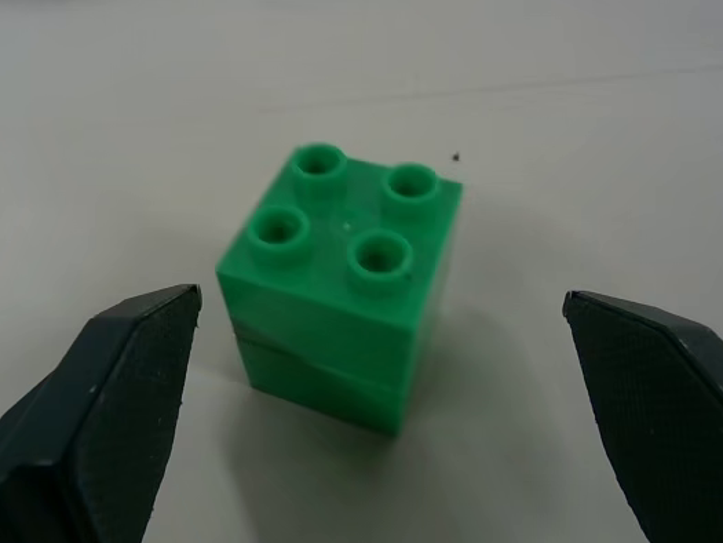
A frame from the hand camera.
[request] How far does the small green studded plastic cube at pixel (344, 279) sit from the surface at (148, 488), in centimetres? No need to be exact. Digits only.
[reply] 4
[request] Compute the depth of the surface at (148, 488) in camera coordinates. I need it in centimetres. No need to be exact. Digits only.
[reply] 7
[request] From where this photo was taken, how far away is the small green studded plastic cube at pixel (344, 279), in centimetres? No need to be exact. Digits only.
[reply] 9
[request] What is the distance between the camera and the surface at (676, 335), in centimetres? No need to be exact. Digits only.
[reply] 7
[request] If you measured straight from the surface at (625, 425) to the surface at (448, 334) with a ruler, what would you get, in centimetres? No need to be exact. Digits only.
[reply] 4
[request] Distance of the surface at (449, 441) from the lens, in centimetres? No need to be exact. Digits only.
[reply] 10
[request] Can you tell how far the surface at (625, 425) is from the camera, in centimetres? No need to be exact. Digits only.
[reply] 8
